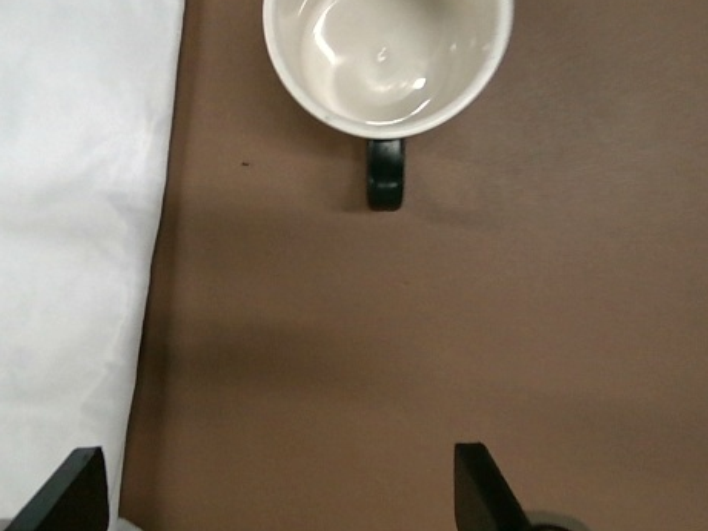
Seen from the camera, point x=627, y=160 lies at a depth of thirty centimetres.
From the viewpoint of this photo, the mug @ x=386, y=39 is thirty centimetres away.
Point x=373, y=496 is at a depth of thirty-three centimetres.
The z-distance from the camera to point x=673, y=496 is thirty-two centimetres.
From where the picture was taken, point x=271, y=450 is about thirty-three centimetres away.
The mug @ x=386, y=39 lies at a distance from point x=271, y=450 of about twenty-three centimetres.
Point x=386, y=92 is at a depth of thirty centimetres.
